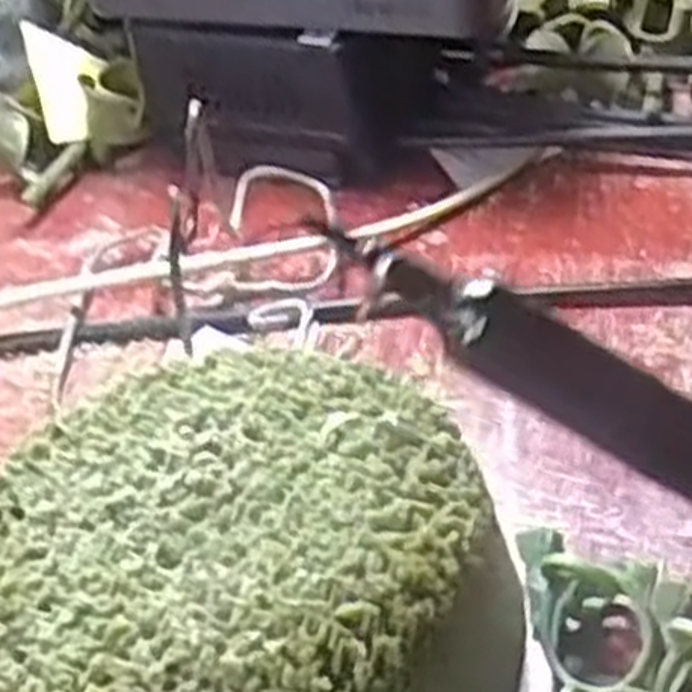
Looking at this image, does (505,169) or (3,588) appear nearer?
(3,588)

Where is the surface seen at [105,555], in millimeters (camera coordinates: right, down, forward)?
(-44, 39, 223)

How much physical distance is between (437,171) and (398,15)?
0.194ft

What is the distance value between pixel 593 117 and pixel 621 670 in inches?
8.84

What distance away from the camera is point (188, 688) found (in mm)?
198

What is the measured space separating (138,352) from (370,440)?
0.130 m

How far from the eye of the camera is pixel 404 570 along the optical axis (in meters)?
0.208

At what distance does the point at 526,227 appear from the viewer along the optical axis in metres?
0.367

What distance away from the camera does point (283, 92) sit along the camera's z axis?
1.278 feet

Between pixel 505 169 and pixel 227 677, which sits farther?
pixel 505 169

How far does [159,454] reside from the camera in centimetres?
23.9

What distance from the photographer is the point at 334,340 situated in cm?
33.7

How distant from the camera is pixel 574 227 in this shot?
36.4 centimetres

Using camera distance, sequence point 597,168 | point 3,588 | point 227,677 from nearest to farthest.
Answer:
point 227,677 → point 3,588 → point 597,168

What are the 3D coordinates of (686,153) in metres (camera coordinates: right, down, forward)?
(0.108, -0.061, 0.373)

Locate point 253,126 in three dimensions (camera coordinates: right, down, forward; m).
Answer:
(-0.029, -0.070, 0.401)

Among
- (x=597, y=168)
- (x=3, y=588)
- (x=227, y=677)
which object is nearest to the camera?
(x=227, y=677)

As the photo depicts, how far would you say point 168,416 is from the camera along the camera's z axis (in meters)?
0.248

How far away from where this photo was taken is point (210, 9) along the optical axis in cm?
38.1

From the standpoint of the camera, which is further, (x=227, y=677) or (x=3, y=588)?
(x=3, y=588)

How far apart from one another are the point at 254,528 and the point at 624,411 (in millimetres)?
126

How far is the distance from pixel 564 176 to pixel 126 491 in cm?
21.0
